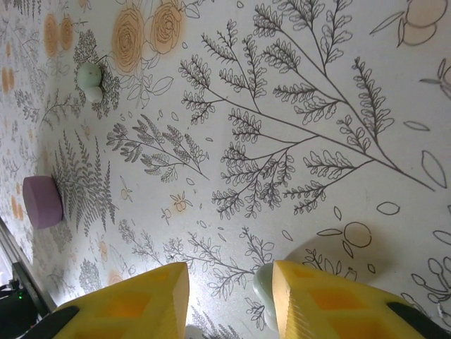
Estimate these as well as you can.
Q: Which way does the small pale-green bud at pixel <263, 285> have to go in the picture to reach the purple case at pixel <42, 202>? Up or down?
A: Up.
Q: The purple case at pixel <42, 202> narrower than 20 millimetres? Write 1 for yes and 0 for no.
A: 0
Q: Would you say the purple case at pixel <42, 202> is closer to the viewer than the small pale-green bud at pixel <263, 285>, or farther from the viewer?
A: Farther.
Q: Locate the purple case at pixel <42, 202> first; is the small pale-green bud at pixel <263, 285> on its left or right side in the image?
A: Right.
